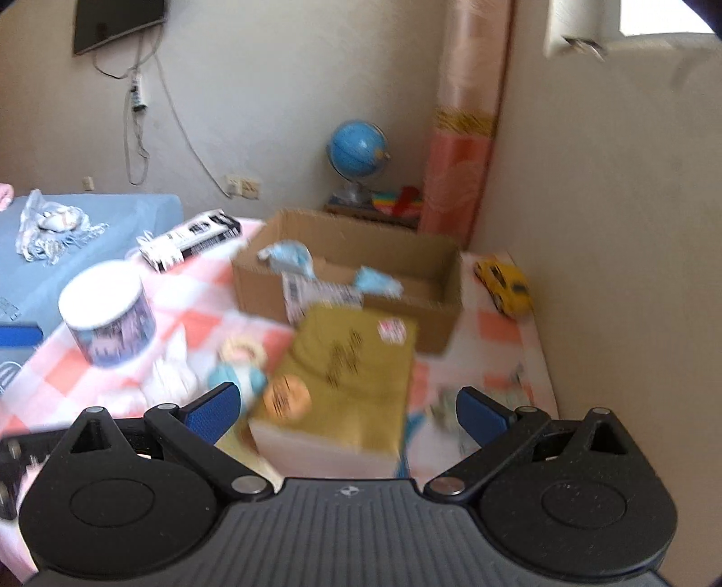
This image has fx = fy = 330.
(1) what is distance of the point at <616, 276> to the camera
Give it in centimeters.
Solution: 22.7 centimeters
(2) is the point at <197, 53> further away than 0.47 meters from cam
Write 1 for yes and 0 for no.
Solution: 1
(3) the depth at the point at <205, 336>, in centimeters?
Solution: 33.0 centimeters
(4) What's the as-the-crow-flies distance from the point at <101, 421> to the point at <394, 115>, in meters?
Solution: 1.281 meters
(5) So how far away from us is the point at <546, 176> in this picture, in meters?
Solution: 0.404 meters
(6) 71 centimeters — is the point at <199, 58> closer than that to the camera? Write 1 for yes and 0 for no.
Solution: 0
